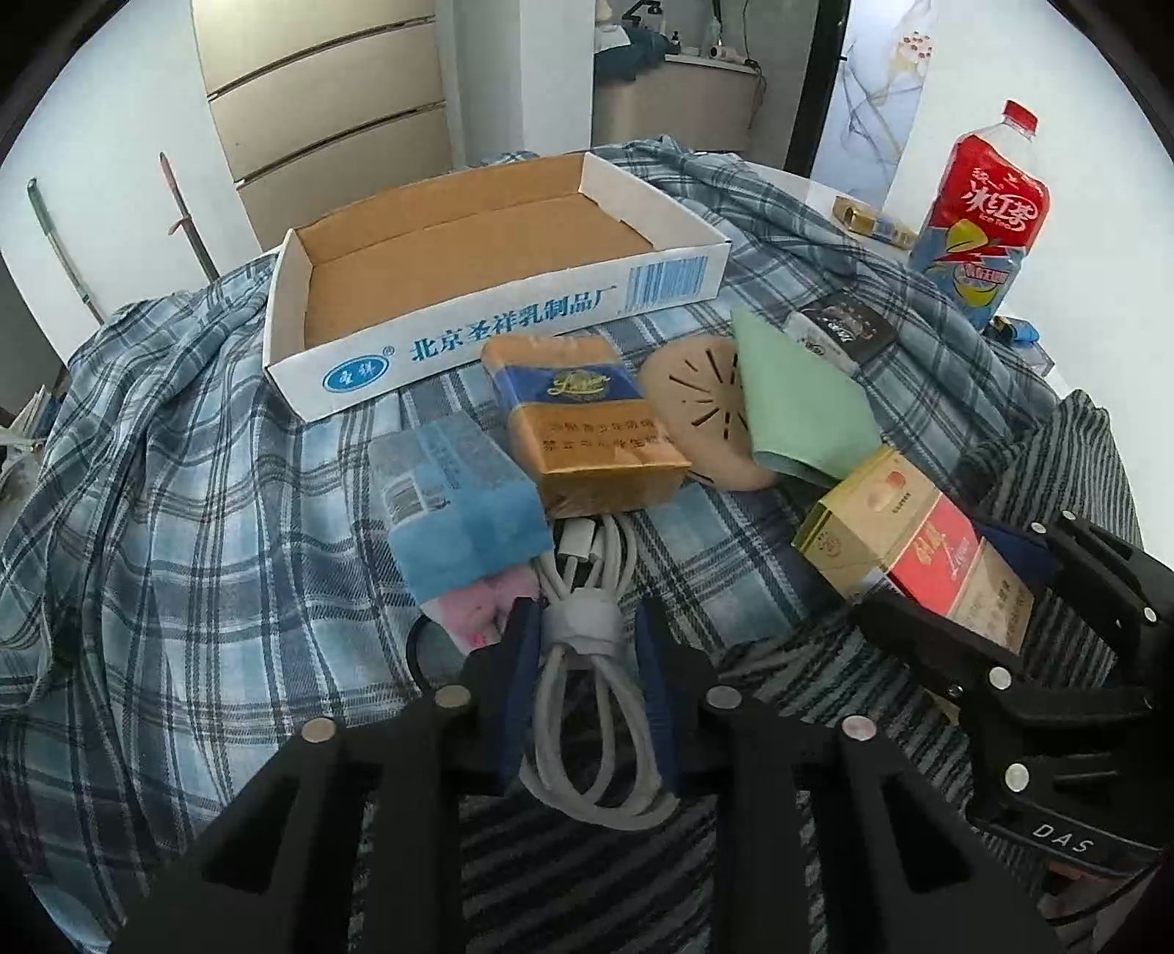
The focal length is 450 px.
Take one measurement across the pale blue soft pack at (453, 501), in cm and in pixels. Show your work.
Physical size ≈ 4.1 cm
Opposite edges: (386, 525), (527, 476)
Size in pixels = √((527 − 386)² + (525 − 476)²) = 149 px
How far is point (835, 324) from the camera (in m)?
0.205
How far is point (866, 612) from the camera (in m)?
0.106
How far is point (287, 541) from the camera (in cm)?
14.4
